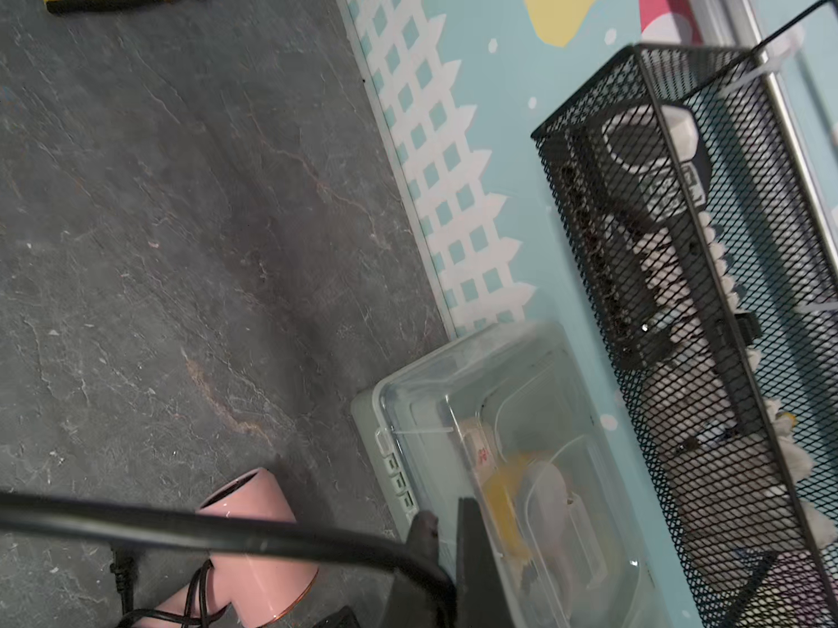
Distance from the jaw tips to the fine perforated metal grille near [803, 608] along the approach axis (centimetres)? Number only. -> 6.5
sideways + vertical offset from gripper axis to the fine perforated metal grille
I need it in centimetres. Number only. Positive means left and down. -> -20.9, 14.5
